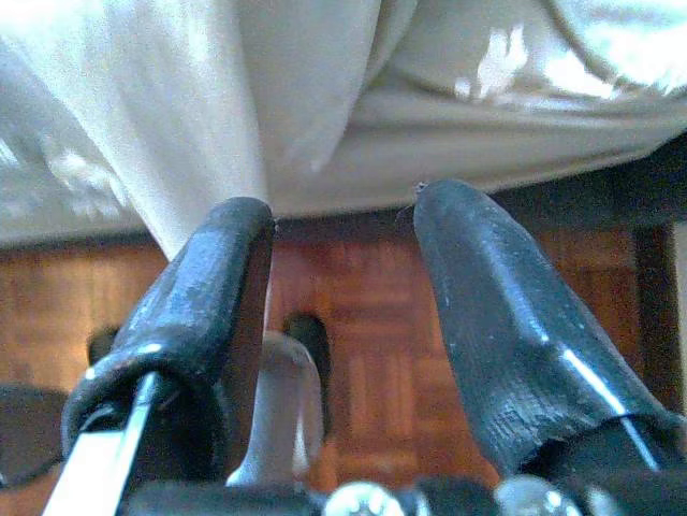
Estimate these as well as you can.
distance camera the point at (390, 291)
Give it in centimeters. Roughly 66 centimeters.
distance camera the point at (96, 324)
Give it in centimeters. Roughly 66 centimeters.
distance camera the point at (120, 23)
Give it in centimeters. Roughly 13 centimeters.
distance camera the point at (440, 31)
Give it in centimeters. Roughly 22 centimeters.
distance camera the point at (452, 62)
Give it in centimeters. Roughly 23 centimeters.
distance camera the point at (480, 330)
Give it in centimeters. Roughly 7 centimeters.
